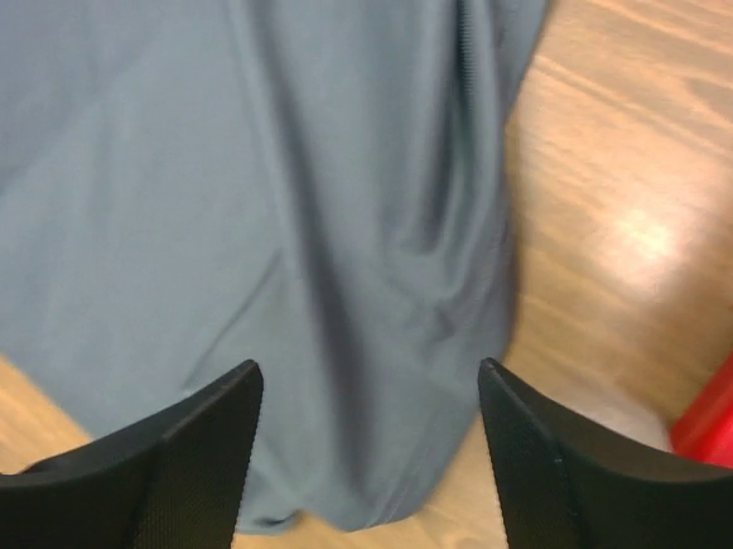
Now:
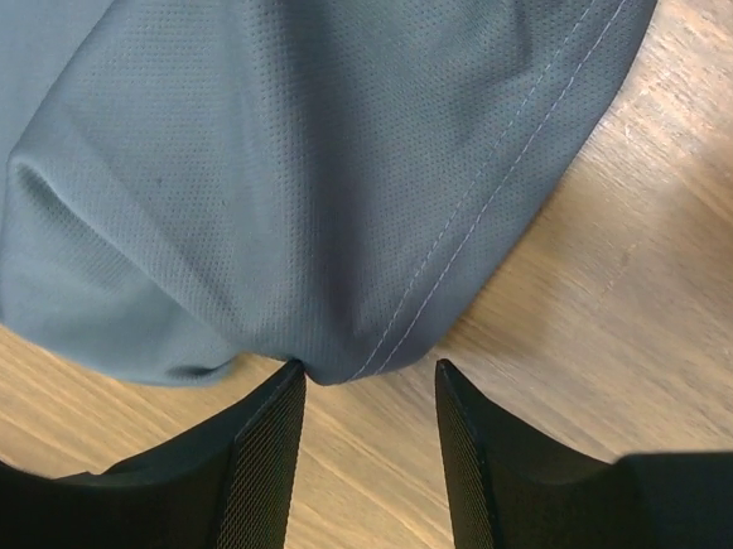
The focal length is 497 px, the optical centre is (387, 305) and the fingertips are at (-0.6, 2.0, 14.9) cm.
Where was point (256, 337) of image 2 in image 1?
[306, 495]
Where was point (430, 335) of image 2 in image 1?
[420, 495]
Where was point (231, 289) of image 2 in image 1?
[294, 465]
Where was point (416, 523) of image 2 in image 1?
out of view
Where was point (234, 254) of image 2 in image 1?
[293, 441]
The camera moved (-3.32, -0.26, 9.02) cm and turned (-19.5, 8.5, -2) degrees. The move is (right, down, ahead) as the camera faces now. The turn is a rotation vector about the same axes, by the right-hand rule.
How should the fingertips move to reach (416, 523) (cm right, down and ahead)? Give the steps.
Same point in image 1: out of view, so can't triangulate
Depth by eye ≈ 19.8 cm
Right of the camera = (x - centre x) · depth / focal length = (416 - 387) · 19.8 / 497 = 1.2 cm
Down from the camera = (y - centre y) · depth / focal length = (523 - 305) · 19.8 / 497 = 8.7 cm
From the fingertips = (right, down, depth) - fingertips = (1.2, 8.7, 19.8) - (-0.6, 2.0, 14.9) = (1.8, 6.7, 4.9) cm
Would closing now pinch that exact spot? no
